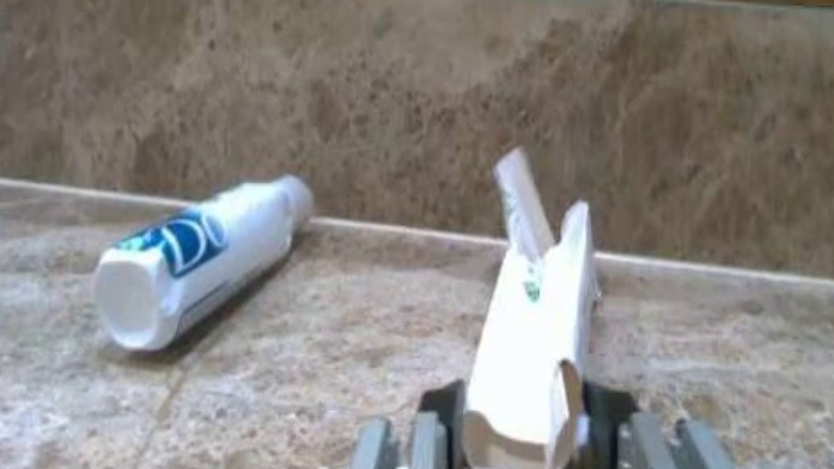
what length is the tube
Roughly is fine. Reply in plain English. close to 0.13 metres
